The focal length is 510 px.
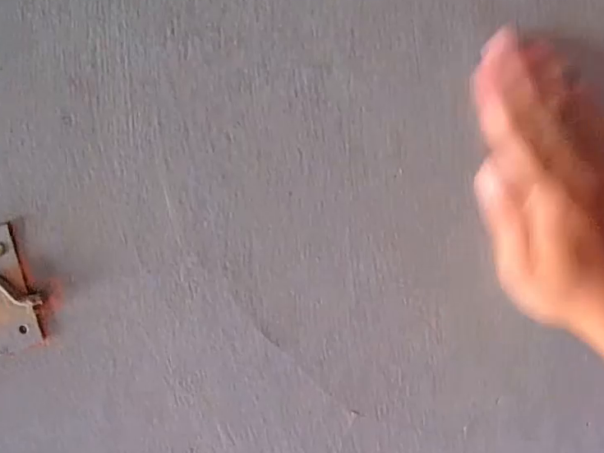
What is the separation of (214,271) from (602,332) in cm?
21.8

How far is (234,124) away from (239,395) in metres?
0.141

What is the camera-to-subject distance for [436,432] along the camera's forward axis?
30.0 cm

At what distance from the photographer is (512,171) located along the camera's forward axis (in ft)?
0.837

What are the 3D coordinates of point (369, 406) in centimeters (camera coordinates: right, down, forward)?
(3.8, 10.6, 28.6)

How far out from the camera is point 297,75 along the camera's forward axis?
0.239m

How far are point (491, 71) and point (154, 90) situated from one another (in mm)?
170

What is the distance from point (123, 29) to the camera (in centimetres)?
21.6

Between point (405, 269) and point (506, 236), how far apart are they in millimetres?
60

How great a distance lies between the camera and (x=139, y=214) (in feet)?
0.773

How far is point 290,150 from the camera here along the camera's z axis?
0.246 metres

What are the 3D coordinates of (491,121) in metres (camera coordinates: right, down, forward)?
(0.099, -0.060, 0.257)

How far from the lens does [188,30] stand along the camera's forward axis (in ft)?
0.732

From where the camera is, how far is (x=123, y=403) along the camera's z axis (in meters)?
0.249

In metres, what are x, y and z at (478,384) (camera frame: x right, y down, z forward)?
(0.113, 0.102, 0.302)

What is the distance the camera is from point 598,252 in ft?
0.807
